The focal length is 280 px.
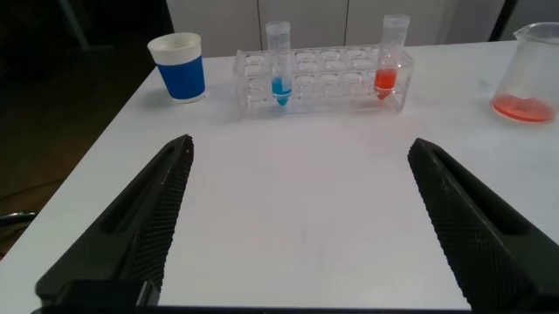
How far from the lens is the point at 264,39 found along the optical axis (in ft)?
4.440

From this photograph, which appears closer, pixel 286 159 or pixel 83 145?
pixel 286 159

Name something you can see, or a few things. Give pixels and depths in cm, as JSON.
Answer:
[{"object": "blue tube", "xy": [279, 64], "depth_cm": 38.3}]

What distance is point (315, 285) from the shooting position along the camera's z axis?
0.747 ft

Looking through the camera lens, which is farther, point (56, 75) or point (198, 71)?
point (56, 75)

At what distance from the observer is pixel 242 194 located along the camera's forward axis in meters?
0.307

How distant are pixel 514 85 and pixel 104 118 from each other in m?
2.139

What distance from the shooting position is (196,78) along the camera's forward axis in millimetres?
441

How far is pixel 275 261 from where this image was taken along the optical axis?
0.808 ft

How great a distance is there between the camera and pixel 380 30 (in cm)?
119.2

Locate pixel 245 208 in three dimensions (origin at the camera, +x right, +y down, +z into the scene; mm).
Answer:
(-30, 54, 293)

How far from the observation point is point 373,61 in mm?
388

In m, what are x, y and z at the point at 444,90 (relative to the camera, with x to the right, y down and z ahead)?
(0.270, -0.105, 0.447)

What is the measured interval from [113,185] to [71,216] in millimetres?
52

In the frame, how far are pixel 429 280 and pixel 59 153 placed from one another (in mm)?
1975

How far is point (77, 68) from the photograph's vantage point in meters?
2.547

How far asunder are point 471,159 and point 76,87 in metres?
2.726
